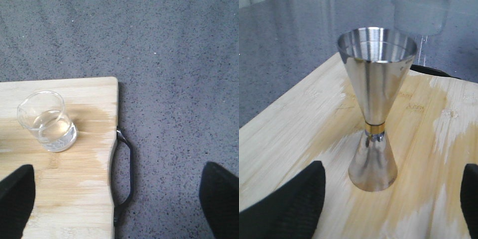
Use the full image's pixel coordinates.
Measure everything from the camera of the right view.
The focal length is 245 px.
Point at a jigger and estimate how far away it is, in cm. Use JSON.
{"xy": [374, 110], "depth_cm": 15.3}
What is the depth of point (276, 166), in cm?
20.4
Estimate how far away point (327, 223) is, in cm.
17.0
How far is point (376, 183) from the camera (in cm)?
19.0
